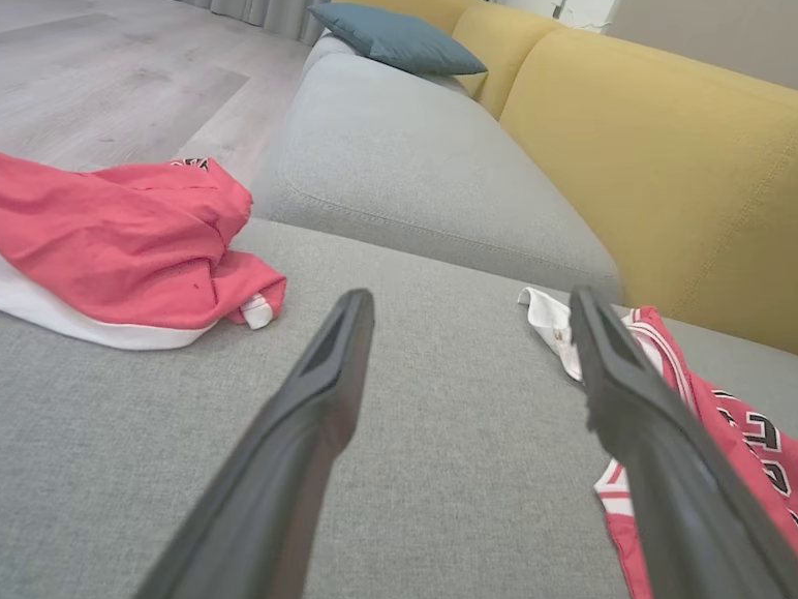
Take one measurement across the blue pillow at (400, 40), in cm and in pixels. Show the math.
Physical size: about 65.3 cm
Opposite edges: (309, 8), (486, 71)
Size in pixels = sqrt((486 - 309)^2 + (71 - 8)^2) = 188 px
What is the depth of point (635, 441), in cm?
7.4
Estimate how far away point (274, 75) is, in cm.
234.3
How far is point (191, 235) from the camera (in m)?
0.301
